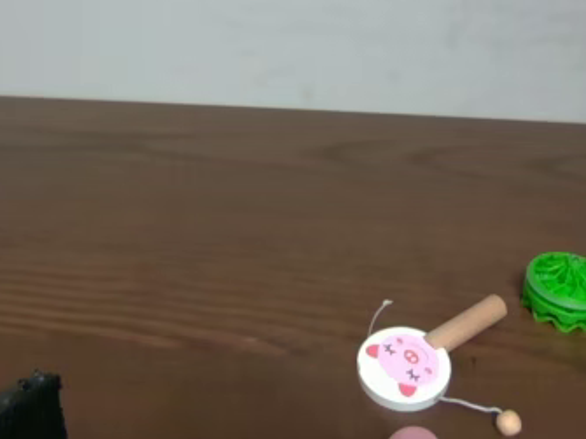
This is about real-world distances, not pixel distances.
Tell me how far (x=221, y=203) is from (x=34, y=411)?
36.7 cm

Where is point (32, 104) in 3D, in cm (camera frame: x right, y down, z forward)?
(-28.2, -12.6, 63.0)

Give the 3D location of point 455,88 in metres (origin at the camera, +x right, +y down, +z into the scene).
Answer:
(0.169, -0.136, 0.576)

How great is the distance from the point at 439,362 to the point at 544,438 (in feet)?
0.20

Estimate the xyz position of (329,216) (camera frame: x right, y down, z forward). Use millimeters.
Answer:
(29, -3, 441)

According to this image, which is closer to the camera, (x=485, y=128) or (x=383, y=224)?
(x=383, y=224)

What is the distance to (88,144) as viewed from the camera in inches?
21.54

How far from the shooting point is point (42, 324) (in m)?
0.35

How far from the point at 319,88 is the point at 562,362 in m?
0.38

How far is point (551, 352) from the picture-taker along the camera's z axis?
12.58 inches

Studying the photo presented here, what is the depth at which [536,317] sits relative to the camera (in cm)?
34.1

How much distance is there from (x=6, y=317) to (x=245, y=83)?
1.139 ft

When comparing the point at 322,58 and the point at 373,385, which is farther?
the point at 322,58

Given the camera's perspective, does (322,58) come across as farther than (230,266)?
Yes

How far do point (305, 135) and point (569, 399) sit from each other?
1.138 feet

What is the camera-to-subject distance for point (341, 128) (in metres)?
0.57

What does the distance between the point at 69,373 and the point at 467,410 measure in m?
0.21

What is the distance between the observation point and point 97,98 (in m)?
0.64

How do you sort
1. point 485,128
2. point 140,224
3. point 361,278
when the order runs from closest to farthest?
point 361,278
point 140,224
point 485,128

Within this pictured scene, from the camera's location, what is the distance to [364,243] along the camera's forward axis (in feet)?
1.34

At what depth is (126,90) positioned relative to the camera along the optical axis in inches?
24.71

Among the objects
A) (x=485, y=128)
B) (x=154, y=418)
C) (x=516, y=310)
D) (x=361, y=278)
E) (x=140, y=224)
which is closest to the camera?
(x=154, y=418)

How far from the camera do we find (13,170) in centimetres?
50.5
